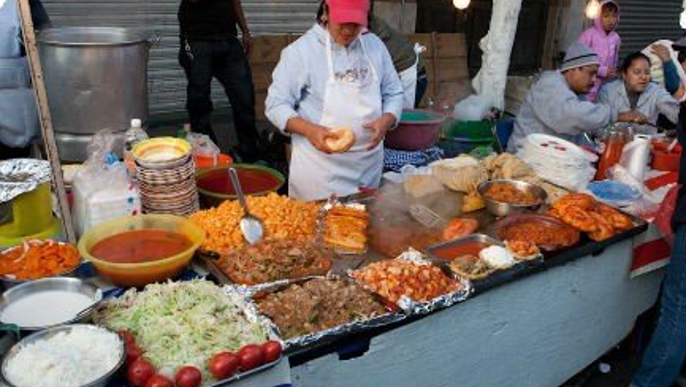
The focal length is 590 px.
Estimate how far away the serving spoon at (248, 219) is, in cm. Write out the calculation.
Opposite edges: (228, 168), (261, 240)
True span parallel to the image plane ≈ 38.1 cm
Apparent span = √((261 − 228)² + (240 − 168)²) = 79 px
Depth = focal length × true span / apparent span = 590 × 38.1 / 79 = 284.5 cm
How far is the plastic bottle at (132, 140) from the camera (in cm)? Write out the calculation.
Opposite edges: (136, 118), (131, 175)
True span parallel to the image plane ≈ 32.1 cm
Apparent span = √((136 − 131)² + (175 − 118)²) = 57 px
Depth = focal length × true span / apparent span = 590 × 32.1 / 57 = 332.3 cm
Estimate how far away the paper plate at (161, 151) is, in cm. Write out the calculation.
Opposite edges: (131, 154), (192, 147)
True span parallel to the image plane ≈ 29.3 cm
Apparent span = √((192 − 131)² + (154 − 147)²) = 61 px
Depth = focal length × true span / apparent span = 590 × 29.3 / 61 = 283.4 cm
